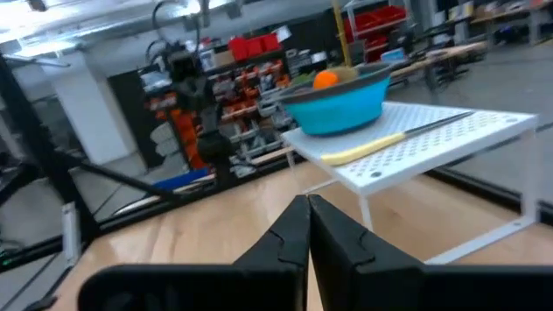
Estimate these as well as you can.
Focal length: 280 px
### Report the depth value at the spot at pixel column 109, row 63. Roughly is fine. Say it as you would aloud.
four hundred twenty-five centimetres

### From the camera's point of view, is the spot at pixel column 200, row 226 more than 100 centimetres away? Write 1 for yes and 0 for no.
0

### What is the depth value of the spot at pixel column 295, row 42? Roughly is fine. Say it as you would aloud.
four hundred forty-nine centimetres

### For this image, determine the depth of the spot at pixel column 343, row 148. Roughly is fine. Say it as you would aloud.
thirty-nine centimetres

